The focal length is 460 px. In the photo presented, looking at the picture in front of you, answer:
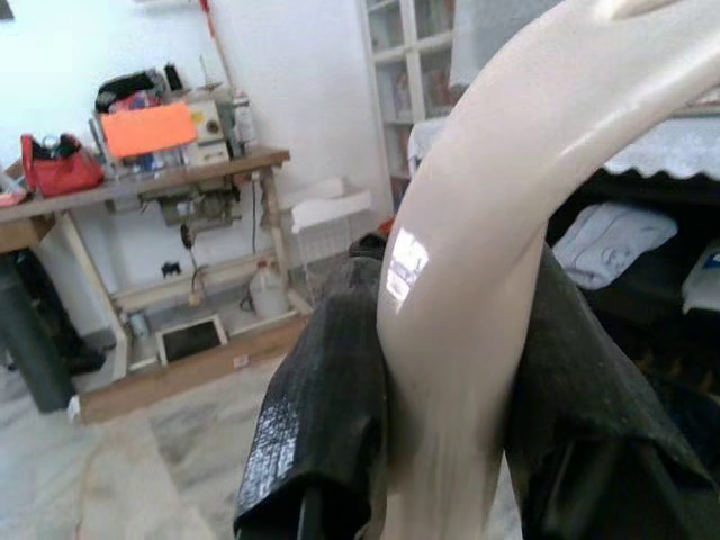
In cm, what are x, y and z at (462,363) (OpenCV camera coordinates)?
(1.4, 1.3, 6.0)

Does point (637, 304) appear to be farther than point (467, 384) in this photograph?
Yes

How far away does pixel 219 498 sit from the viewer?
3.560 feet

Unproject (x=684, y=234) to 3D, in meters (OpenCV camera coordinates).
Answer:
(0.653, -0.055, 0.917)

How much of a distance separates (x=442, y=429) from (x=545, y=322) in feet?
0.07

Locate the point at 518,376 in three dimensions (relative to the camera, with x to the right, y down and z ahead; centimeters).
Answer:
(2.2, 1.6, 6.5)

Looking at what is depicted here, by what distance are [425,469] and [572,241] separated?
95.5 cm

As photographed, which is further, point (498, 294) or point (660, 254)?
point (660, 254)

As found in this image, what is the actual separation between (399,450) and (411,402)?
11 mm

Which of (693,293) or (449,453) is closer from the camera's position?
(449,453)

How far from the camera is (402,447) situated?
2.78 inches

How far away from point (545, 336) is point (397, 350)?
21 millimetres

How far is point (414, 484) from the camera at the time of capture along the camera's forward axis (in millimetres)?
74

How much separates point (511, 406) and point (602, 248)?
3.073 ft

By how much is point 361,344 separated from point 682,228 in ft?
3.56

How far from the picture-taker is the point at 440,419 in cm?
6.6

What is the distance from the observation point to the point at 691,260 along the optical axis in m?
0.86

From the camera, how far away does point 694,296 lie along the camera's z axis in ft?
2.55

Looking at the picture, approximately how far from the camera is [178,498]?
110.5 centimetres

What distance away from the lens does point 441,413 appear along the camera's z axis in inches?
2.56

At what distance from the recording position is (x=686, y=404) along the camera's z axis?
0.82m
